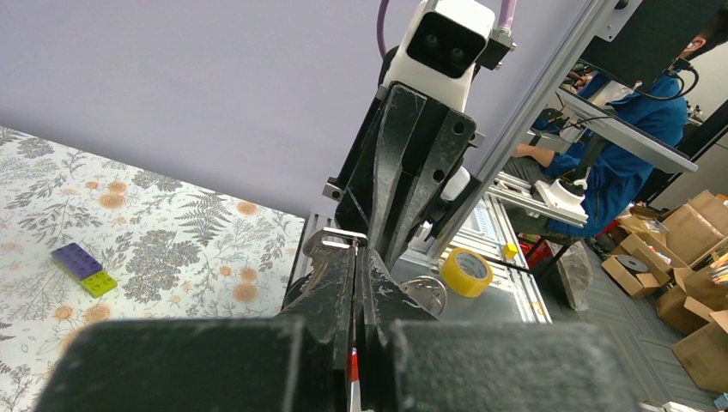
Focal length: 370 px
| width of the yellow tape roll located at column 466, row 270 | 10.2 centimetres |
